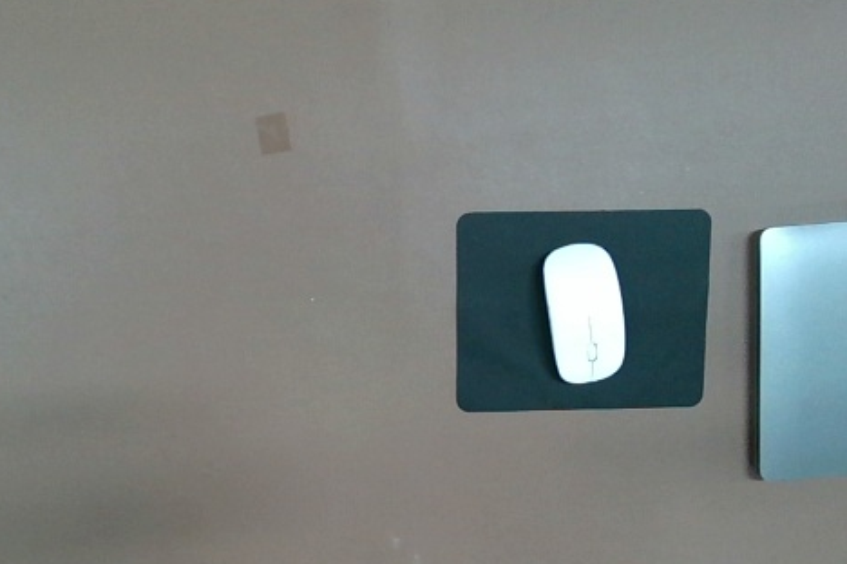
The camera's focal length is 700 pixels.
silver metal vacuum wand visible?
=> No.
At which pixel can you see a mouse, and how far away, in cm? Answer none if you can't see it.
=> 587,315, 56.6 centimetres
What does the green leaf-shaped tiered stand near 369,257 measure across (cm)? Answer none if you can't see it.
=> none
